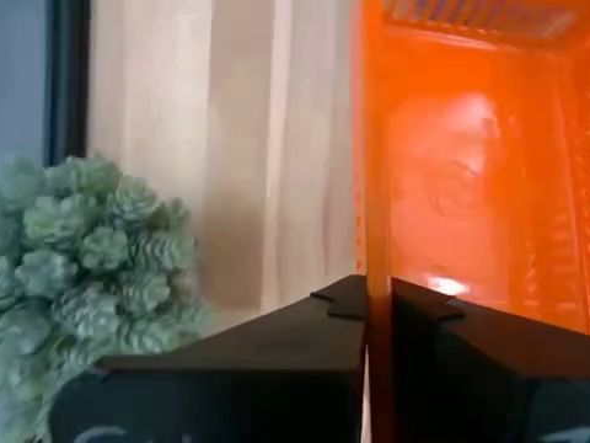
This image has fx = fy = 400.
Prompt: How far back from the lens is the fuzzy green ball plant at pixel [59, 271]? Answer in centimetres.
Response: Around 17.9 cm.

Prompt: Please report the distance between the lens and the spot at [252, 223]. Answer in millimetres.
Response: Around 298 mm.

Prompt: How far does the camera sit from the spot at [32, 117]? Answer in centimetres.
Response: Around 31.7 cm.

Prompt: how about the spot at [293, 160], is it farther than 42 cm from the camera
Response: No.

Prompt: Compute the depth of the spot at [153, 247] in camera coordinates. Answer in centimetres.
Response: Around 19.9 cm.

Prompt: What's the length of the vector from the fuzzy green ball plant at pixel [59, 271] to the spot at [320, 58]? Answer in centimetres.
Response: Around 22.1 cm.

